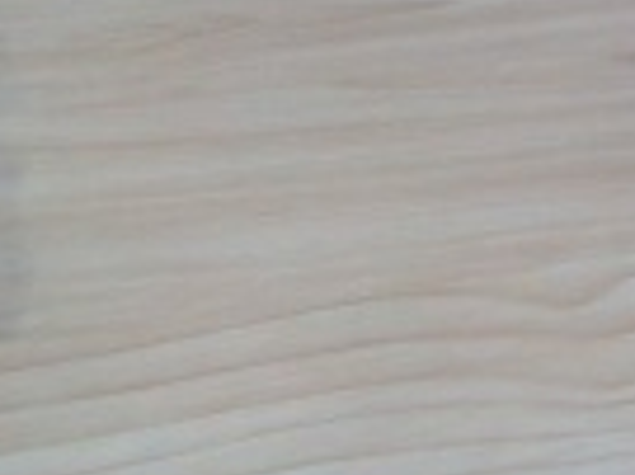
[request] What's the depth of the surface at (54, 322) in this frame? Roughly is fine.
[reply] 21 centimetres
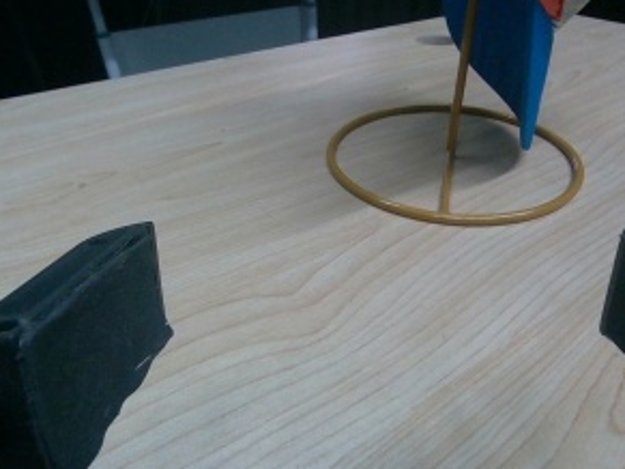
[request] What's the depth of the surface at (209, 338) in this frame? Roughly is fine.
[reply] 18 centimetres
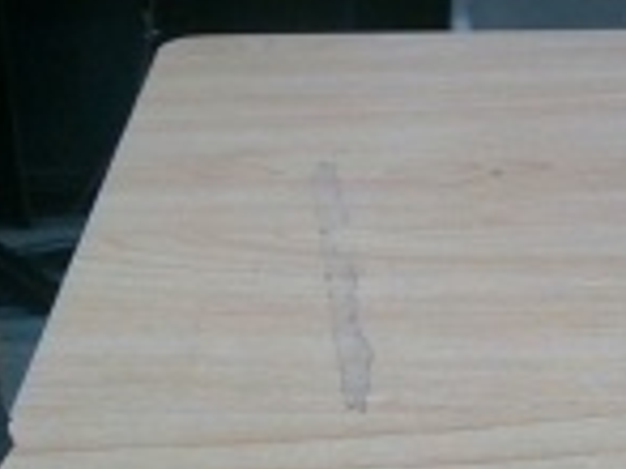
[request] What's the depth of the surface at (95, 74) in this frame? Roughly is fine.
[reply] 142 centimetres
